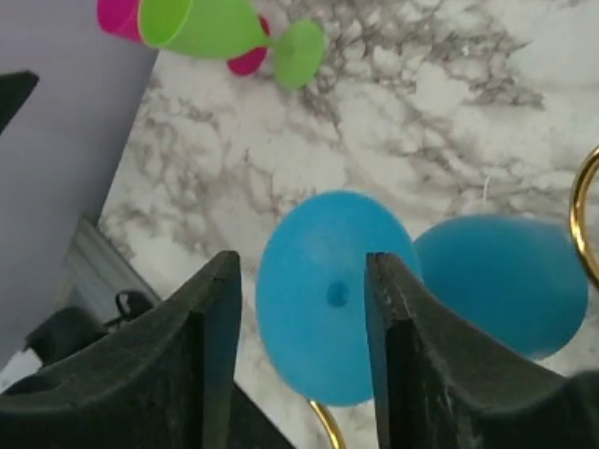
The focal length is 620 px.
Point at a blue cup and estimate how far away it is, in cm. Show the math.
Location: (509, 274)
Endpoints: (438, 224), (583, 320)
Size in the image = √((583 - 438)² + (320 - 224)²) = 174 px
Real size ≈ 8.6 cm
Depth = focal length × real size / size in the image = 620 × 8.6 / 174 = 30.6 cm
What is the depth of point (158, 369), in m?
0.08
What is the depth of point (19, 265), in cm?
88.7
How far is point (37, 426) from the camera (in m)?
0.04
